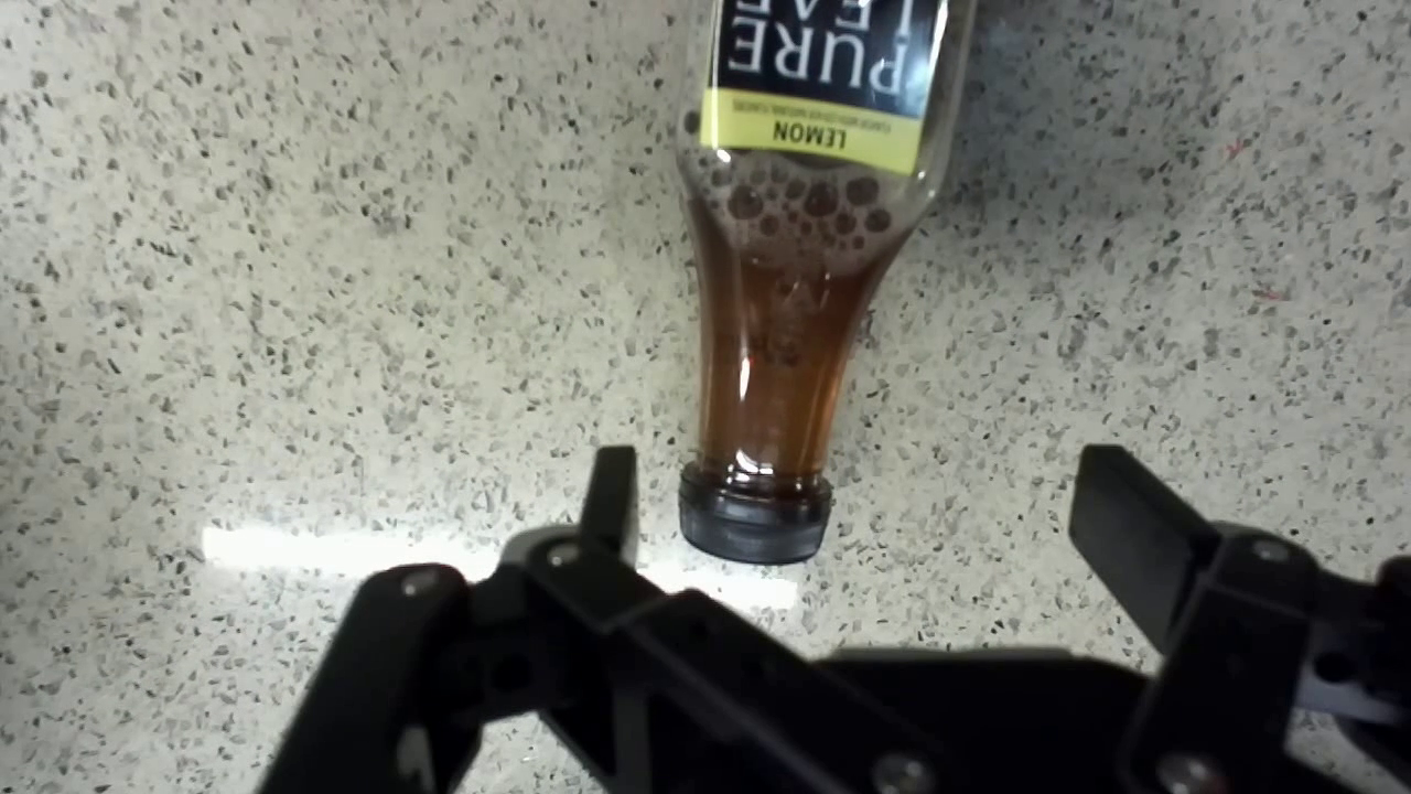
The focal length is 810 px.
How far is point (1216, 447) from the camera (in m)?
0.265
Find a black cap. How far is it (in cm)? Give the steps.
Position in the image: (746, 527)
Opposite edges: (679, 507), (825, 527)
Size in the image = √((825 - 679)² + (527 - 507)²) = 147 px
Real size ≈ 3.8 cm
Depth = focal length × real size / size in the image = 810 × 3.8 / 147 = 20.9 cm
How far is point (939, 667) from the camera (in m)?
0.097
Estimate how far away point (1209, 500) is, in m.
0.268
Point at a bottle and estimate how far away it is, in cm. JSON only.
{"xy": [825, 78], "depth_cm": 17.5}
